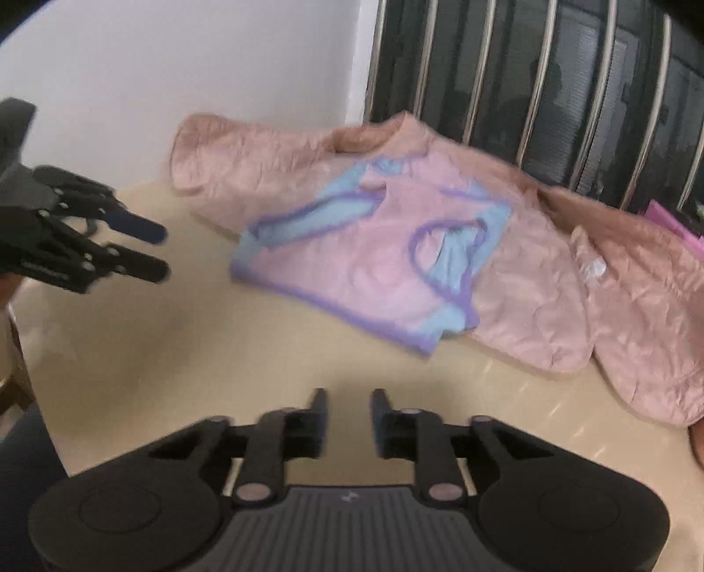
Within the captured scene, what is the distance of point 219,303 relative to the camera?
25.8 centimetres

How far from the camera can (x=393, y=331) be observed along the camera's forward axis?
0.803ft

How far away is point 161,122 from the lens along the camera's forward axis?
442mm

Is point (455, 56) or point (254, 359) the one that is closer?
point (254, 359)

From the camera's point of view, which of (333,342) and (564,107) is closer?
(333,342)

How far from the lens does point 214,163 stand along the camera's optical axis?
50.9cm

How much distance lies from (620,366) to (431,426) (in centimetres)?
28.1

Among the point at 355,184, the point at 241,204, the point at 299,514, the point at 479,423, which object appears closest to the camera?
the point at 299,514

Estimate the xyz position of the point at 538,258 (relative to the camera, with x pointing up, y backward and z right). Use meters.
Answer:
(0.077, -0.364, 0.241)

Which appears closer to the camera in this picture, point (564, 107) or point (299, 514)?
point (299, 514)

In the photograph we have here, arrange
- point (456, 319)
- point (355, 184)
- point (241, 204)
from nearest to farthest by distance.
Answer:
point (456, 319) → point (241, 204) → point (355, 184)

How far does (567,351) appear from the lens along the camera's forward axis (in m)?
0.238

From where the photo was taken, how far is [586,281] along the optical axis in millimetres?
324

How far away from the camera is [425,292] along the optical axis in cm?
28.3

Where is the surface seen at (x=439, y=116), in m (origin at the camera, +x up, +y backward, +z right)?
(0.489, -0.661, 0.218)

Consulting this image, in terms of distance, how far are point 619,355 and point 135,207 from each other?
0.644 metres

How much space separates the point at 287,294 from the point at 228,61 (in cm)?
56.4

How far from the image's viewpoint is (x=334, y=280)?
28.7cm

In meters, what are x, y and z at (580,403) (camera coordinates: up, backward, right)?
(-0.068, -0.212, 0.187)

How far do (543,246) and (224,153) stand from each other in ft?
1.880

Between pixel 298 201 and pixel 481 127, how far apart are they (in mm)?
520

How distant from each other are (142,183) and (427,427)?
2.031ft

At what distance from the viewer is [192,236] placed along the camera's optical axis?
334mm
